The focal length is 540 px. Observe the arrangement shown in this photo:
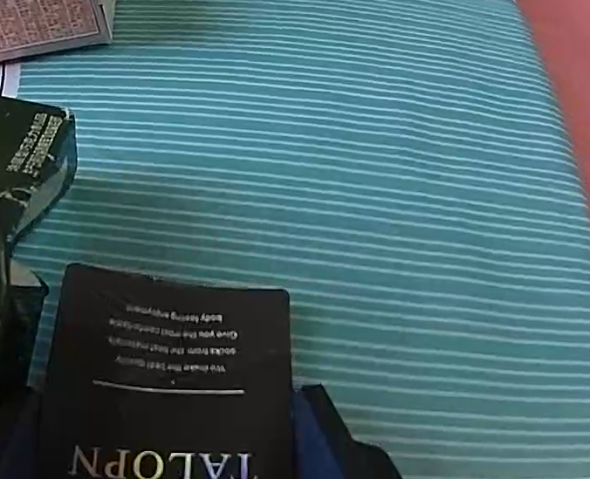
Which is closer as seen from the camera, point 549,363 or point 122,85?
point 549,363

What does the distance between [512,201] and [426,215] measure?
3.4 cm

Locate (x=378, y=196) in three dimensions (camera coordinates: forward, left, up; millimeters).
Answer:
(163, -26, 13)

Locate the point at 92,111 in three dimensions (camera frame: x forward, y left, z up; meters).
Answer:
(0.171, 0.069, 0.045)

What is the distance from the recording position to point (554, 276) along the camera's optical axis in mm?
155

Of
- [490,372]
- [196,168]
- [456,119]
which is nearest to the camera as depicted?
[490,372]

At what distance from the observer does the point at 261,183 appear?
16.1 cm

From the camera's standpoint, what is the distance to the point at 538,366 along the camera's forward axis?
0.462ft

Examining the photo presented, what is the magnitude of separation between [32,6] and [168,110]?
65 mm

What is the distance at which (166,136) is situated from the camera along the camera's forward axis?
16.8cm

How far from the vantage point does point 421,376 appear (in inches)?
5.36

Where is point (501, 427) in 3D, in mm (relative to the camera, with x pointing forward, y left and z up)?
(131, -58, -49)

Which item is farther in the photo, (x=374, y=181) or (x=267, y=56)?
(x=267, y=56)

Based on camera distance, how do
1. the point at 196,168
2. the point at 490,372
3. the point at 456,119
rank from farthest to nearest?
the point at 456,119 → the point at 196,168 → the point at 490,372

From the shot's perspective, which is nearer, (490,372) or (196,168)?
(490,372)

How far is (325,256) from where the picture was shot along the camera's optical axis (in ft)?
0.495

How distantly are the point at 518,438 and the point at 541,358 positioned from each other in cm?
2.5

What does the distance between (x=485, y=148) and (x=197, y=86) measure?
10.3 centimetres

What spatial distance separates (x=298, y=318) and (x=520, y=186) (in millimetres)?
92

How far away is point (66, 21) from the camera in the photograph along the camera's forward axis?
171 mm

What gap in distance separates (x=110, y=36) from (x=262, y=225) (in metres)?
0.099

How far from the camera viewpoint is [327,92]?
0.183 metres

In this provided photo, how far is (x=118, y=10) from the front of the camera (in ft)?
0.658
